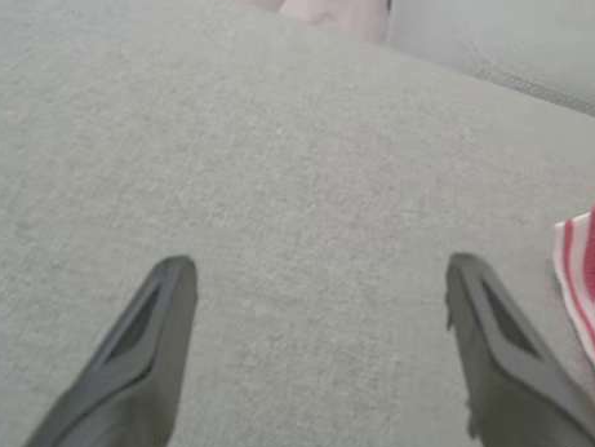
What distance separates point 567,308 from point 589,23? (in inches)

Looks like 25.2 inches.

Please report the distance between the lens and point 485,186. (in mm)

315 millimetres, roughly.

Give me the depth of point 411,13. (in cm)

The camera is 102.1 centimetres from point 411,13.

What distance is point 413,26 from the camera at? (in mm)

Depth: 953 millimetres.

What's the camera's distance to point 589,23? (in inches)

That's 30.4 inches.

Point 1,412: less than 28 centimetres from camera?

Yes

